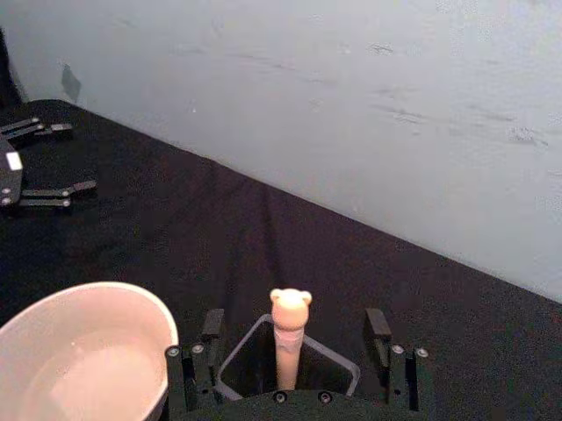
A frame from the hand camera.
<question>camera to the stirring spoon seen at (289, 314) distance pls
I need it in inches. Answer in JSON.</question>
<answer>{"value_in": 6.4}</answer>
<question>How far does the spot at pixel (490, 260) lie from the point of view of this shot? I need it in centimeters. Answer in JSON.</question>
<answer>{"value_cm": 41.3}</answer>
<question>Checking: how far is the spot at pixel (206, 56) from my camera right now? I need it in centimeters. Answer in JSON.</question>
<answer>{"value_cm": 48.3}</answer>
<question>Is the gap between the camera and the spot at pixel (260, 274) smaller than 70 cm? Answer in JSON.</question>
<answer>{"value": true}</answer>
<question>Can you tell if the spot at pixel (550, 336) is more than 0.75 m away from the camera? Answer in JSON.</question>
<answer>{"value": false}</answer>
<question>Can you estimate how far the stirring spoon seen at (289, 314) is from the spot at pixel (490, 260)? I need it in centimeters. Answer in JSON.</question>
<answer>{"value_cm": 35.5}</answer>
